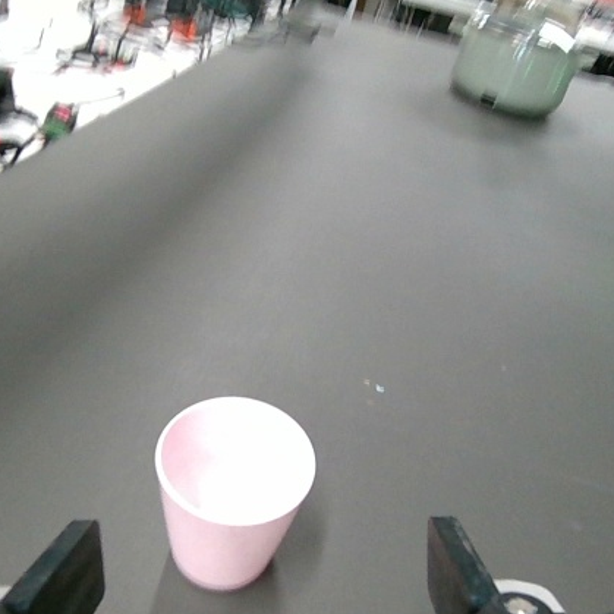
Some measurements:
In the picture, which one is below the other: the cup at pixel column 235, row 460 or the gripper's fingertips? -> The gripper's fingertips.
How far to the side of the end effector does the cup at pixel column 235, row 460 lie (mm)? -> Left 28 mm.
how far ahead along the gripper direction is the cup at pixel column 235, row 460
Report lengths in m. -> Approx. 0.148 m.
